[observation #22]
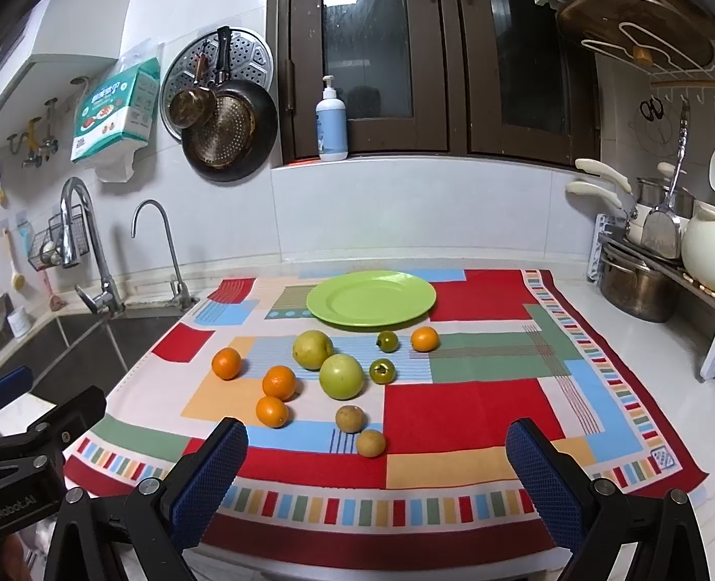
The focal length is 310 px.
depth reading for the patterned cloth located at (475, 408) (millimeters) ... 295
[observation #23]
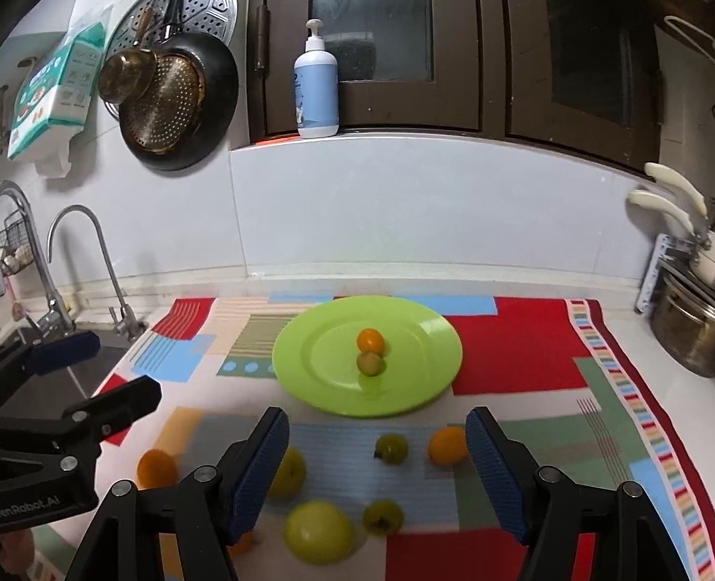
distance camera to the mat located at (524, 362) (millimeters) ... 335
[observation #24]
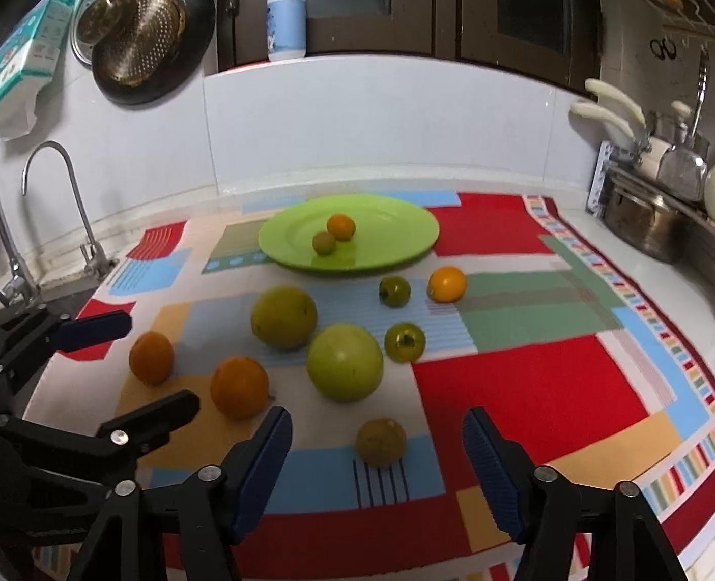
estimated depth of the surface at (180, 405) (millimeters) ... 117
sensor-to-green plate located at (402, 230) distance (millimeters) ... 383
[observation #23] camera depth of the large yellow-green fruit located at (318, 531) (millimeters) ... 150
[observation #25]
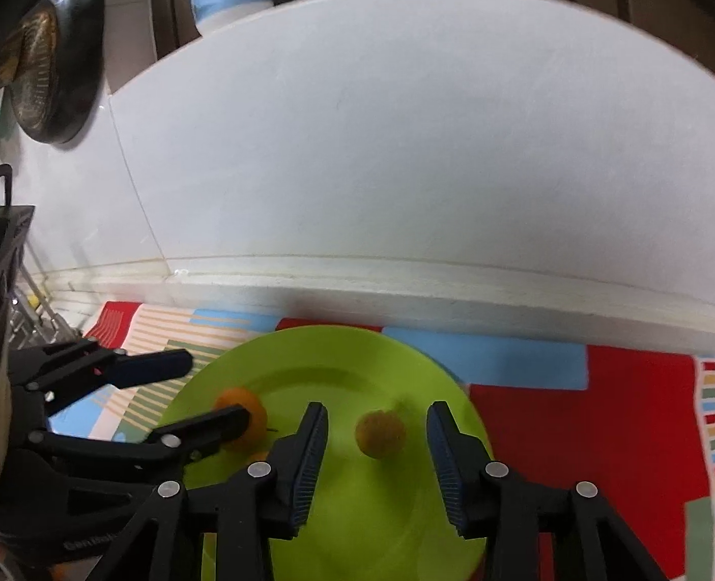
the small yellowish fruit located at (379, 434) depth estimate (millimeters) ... 152
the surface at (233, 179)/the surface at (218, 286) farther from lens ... surface at (218, 286)
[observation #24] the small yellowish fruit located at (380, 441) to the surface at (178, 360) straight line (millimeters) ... 183
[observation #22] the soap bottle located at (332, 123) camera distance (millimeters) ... 562
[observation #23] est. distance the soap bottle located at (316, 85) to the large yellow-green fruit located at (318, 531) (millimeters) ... 476
